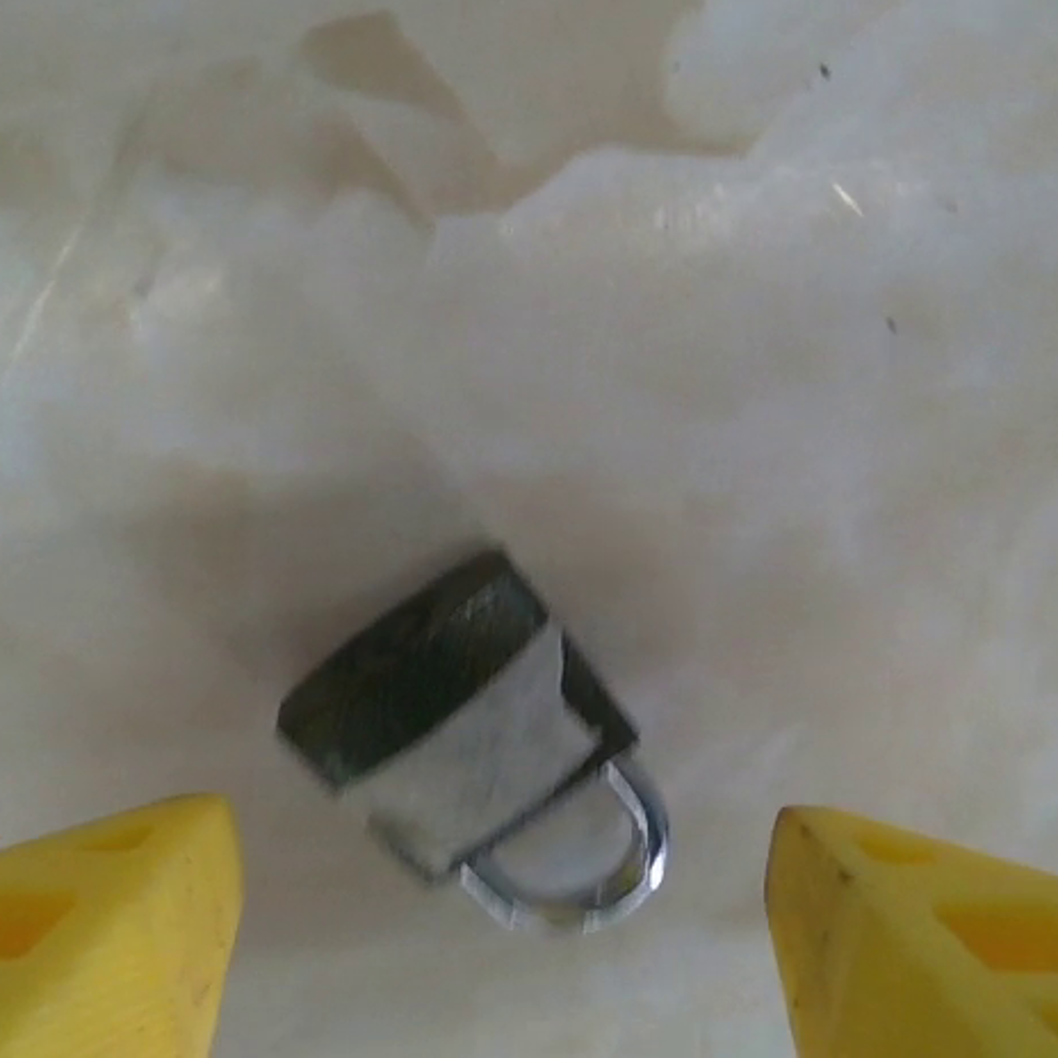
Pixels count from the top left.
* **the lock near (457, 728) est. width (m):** 0.032
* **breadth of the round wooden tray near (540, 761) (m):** No round wooden tray in view.
